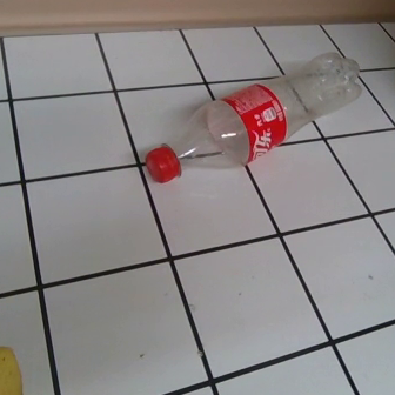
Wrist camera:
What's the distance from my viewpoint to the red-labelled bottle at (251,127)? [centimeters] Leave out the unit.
40.7
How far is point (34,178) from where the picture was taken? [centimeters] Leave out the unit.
40.0
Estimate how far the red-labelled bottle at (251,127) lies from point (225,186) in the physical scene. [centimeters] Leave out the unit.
5.9
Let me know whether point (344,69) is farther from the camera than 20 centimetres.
yes
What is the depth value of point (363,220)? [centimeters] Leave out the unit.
42.9
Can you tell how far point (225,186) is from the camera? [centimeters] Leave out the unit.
42.7
